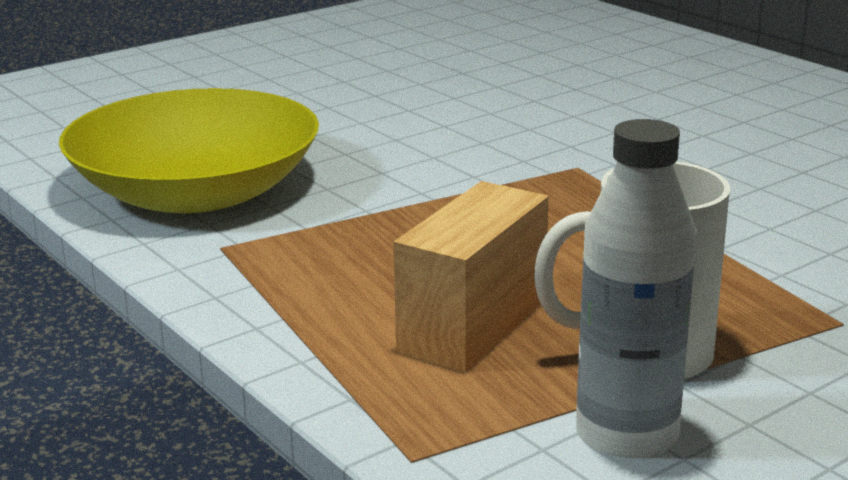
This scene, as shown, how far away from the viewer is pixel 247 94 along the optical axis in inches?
39.88

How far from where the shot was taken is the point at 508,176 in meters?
0.973

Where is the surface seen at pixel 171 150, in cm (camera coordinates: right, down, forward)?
(-19.4, -6.9, 100.1)

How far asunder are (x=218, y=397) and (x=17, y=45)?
3.581m

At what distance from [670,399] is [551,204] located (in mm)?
305

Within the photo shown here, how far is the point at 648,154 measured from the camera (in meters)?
0.587

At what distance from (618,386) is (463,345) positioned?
110 millimetres

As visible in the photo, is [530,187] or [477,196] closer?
[477,196]

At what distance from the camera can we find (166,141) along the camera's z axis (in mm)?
1003

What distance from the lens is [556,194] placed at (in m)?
0.938

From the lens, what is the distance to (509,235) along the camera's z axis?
2.389 feet

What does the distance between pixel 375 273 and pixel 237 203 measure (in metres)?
0.140

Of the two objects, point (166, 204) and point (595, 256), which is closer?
point (595, 256)

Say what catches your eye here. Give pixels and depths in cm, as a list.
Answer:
- bowl (190, 147): 100.5 cm
- block (468, 274): 69.4 cm

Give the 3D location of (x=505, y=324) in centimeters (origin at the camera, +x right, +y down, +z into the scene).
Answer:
(4.7, 4.9, 75.0)

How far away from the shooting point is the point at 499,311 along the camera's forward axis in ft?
2.424

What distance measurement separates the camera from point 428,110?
3.629 feet

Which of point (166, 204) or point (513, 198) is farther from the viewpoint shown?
point (166, 204)
